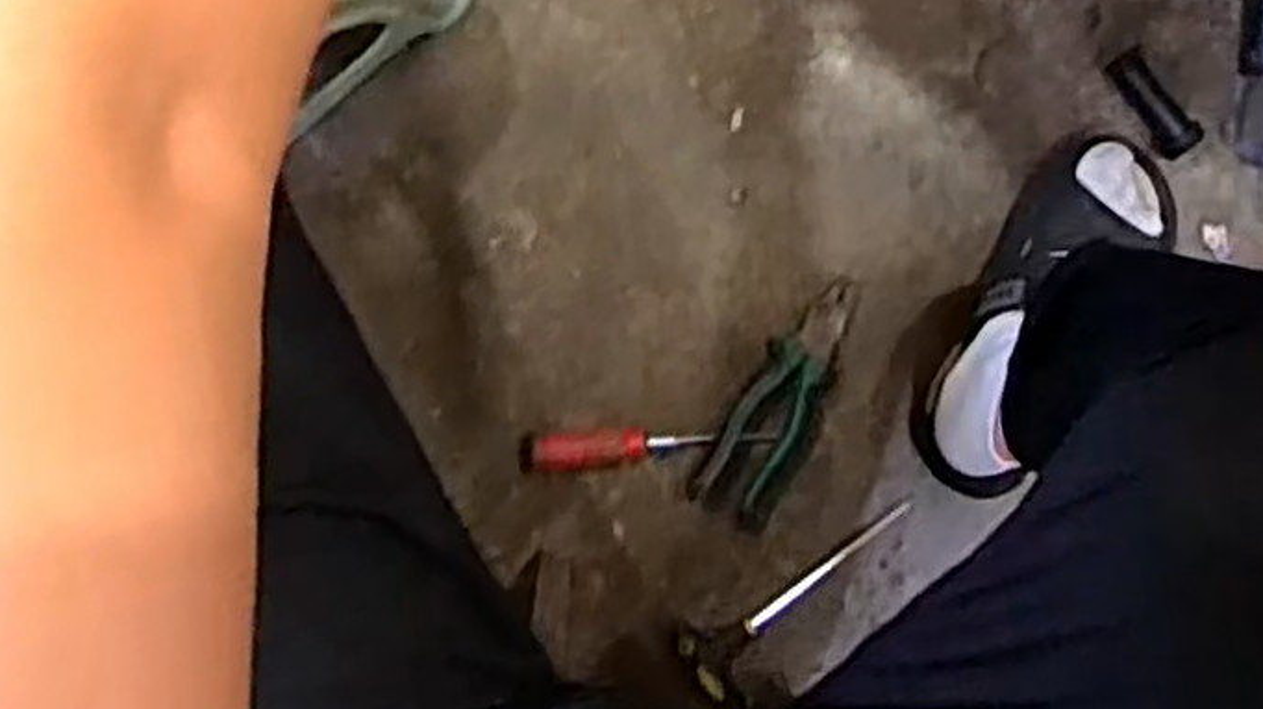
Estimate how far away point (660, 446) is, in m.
0.932
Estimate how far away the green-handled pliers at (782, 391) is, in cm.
94.7
